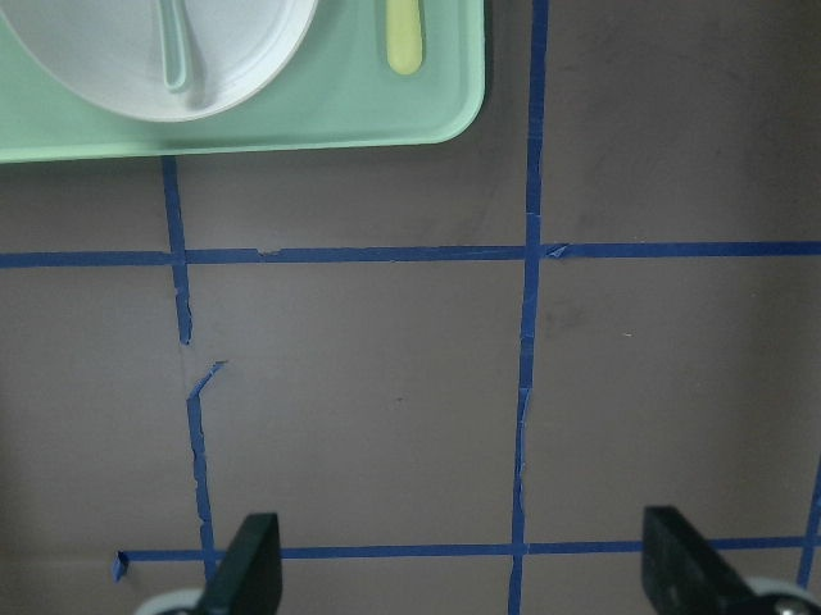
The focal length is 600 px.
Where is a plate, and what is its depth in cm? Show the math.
Pixel: (244, 50)
Edge pixels: (33, 60), (287, 60)
Size in the image = 287 - 33 = 254 px
True size ≈ 15.2 cm
Depth = focal length × true size / size in the image = 600 × 15.2 / 254 = 35.9 cm
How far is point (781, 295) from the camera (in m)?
0.422
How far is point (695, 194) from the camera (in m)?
0.403
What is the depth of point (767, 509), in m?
0.467
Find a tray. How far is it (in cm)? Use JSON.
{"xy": [321, 130], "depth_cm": 38.7}
